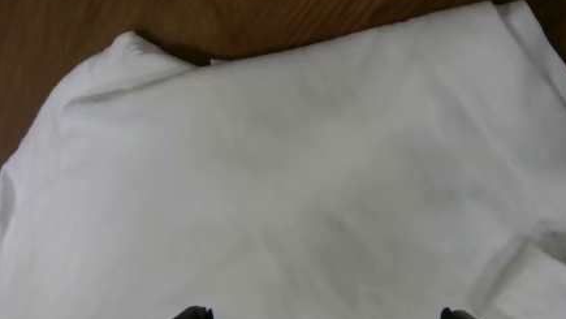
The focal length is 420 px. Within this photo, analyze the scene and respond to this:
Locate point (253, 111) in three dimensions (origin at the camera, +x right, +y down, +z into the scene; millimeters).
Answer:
(-14, -23, 210)

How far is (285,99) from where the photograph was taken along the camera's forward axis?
0.644 feet

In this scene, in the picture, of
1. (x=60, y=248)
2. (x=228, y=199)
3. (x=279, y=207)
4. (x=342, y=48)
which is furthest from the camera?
(x=60, y=248)

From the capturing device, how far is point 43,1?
33.4 centimetres

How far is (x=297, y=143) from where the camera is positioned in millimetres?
194

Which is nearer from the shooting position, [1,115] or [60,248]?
[60,248]

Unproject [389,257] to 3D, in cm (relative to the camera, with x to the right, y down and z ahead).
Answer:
(4.4, 4.0, 16.9)

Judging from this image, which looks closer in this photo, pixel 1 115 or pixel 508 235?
pixel 508 235

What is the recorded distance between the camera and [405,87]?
0.16 meters

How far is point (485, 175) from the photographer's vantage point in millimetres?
142

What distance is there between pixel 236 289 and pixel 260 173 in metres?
0.07

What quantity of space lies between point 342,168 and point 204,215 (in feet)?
0.31

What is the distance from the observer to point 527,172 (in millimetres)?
133

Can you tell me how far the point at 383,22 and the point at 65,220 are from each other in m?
0.30

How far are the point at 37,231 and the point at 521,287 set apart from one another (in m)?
0.38

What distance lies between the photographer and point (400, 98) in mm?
160

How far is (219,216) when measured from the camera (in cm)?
23.3

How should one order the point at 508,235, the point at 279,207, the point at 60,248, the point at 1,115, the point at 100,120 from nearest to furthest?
the point at 508,235, the point at 279,207, the point at 100,120, the point at 60,248, the point at 1,115

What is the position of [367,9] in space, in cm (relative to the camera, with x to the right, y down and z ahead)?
(3.4, -5.9, 16.6)

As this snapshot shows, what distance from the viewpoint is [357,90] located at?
172 mm

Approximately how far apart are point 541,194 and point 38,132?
364mm

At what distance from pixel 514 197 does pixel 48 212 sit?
0.35 meters

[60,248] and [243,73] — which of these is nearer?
[243,73]
